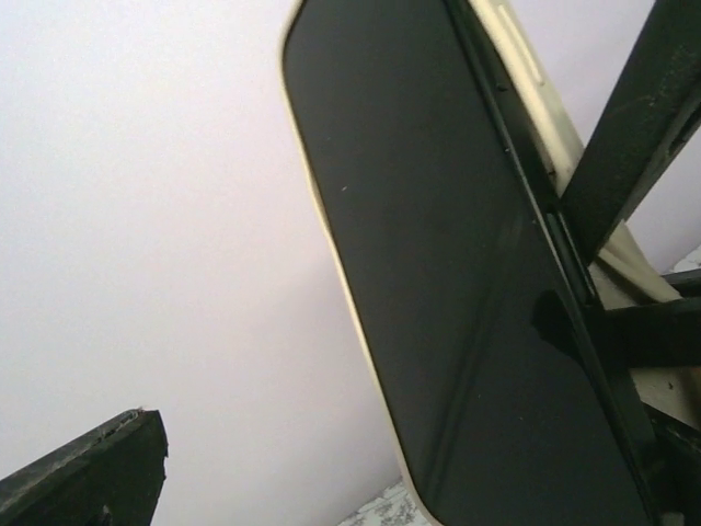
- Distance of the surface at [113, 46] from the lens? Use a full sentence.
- The distance from the camera to the surface at [113, 46] is 12.4in.
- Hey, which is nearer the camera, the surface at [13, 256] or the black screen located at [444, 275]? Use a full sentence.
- Between the surface at [13, 256] and the black screen located at [444, 275], the lens is nearest to the black screen located at [444, 275].
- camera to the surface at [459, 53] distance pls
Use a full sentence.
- The camera sees the surface at [459, 53] at a depth of 3.6in.
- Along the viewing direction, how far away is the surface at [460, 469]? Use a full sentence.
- Relative to the camera, the surface at [460, 469] sits at a depth of 4.8in.
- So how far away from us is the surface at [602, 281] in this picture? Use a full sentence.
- Along the camera's viewing axis, the surface at [602, 281] is 3.3in out.
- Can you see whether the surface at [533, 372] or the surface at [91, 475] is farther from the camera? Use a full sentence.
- Ranking the surface at [533, 372] and the surface at [91, 475] by depth, the farther comes out as the surface at [533, 372].
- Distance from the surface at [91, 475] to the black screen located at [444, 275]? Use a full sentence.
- The actual distance between the black screen located at [444, 275] and the surface at [91, 475] is close to 3.0in.
